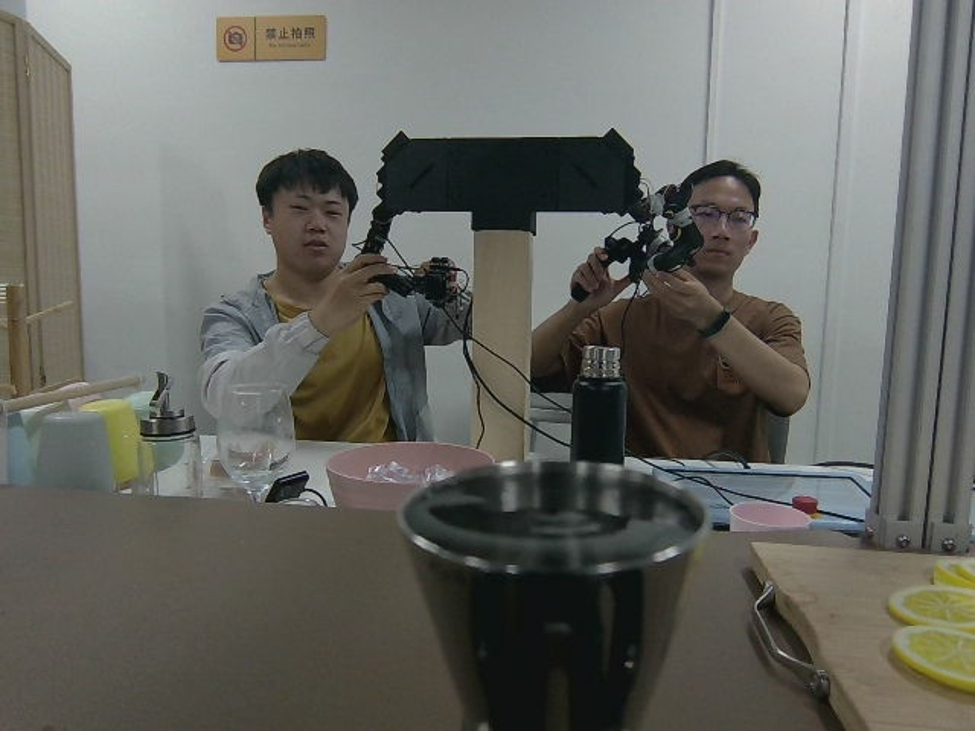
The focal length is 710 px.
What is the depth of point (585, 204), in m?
1.153
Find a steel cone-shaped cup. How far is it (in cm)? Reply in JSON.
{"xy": [570, 602], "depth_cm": 16.7}
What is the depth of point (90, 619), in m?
0.415
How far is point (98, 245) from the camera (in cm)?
261.0
